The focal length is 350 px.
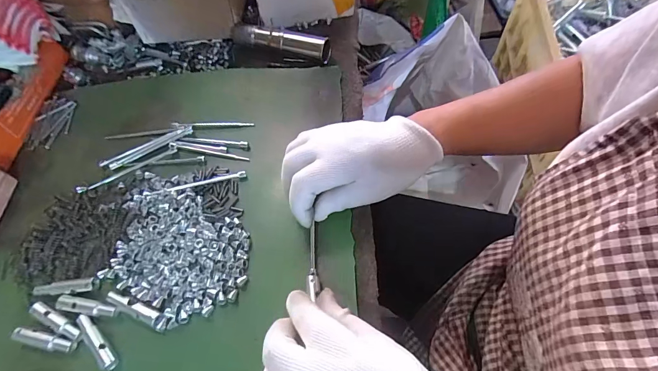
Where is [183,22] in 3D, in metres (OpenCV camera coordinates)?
(-0.177, -0.199, 0.425)

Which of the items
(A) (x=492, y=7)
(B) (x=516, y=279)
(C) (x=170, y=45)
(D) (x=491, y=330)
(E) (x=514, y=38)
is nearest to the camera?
(B) (x=516, y=279)

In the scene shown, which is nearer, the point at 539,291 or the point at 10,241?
the point at 539,291

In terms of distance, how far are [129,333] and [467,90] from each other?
0.551 m

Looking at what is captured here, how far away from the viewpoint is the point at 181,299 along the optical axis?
285 mm

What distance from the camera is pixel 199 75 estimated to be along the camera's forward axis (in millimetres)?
408

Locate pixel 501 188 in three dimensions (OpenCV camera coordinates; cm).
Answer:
(31.3, 0.5, 63.1)

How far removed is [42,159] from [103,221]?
0.125 m

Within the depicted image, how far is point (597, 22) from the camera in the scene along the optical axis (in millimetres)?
699

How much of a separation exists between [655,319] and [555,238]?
6.6 centimetres

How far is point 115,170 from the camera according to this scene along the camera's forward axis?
356 mm

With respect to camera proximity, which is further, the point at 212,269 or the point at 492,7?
the point at 492,7

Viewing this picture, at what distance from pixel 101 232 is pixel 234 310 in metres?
0.150

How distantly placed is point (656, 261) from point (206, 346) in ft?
0.954

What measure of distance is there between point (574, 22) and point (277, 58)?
0.655m

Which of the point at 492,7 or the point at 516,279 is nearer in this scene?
the point at 516,279

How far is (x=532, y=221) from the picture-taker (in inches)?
10.10

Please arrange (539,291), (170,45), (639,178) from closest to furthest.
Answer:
(639,178) < (539,291) < (170,45)

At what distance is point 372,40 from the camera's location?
3.308ft

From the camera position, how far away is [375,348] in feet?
0.735

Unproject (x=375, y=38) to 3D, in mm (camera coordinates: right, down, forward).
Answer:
(136, -423, 1006)

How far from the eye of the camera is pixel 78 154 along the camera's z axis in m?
0.374

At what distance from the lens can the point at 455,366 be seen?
35.2 cm
